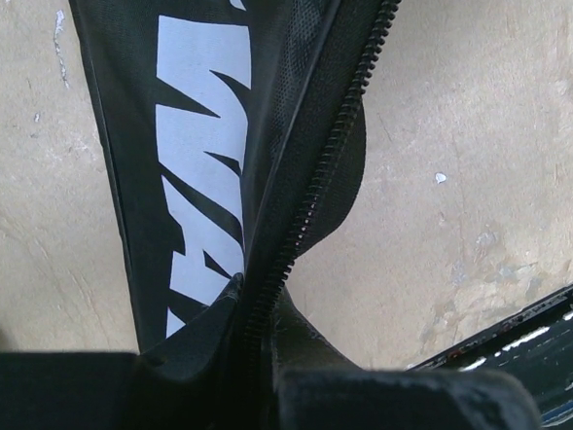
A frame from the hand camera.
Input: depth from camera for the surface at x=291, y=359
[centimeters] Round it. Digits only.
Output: 8
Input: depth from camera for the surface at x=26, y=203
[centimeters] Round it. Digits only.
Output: 19
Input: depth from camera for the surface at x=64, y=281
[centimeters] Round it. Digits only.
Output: 20
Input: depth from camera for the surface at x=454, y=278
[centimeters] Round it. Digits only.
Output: 23
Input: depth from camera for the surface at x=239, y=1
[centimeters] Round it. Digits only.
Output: 16
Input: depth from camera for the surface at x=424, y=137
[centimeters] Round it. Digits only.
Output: 20
